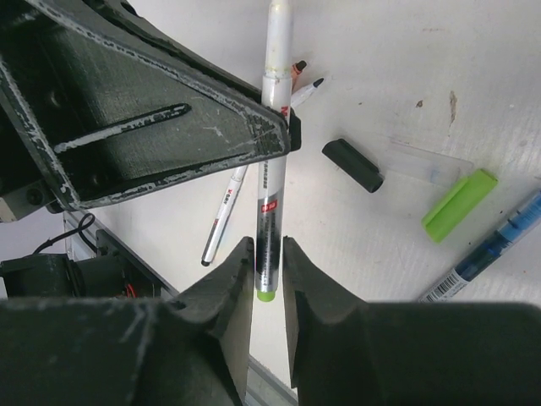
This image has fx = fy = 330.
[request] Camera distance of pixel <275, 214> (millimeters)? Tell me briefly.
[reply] It's roughly 129mm from the lens.
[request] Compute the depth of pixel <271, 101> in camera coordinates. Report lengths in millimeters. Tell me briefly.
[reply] The camera is 111mm from pixel <271, 101>.
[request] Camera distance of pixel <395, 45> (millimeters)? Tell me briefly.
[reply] Pixel <395, 45> sits about 178mm away.
